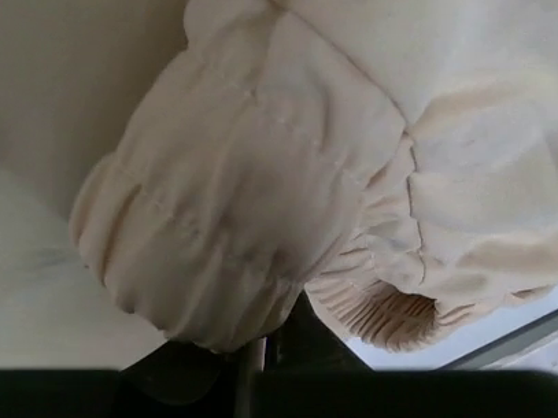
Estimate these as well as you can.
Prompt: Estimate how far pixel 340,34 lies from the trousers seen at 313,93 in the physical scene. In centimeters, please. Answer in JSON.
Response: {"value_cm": 1.0}

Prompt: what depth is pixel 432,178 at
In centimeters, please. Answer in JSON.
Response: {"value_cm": 11.7}

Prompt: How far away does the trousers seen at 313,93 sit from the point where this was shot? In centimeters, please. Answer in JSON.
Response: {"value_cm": 9.1}

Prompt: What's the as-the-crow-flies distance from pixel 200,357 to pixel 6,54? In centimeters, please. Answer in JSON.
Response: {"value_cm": 7.2}

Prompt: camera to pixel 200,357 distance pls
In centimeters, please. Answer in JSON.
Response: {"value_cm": 8.6}

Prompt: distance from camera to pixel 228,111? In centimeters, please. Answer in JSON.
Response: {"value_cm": 9.3}

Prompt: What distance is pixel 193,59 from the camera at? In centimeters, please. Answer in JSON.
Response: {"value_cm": 9.5}

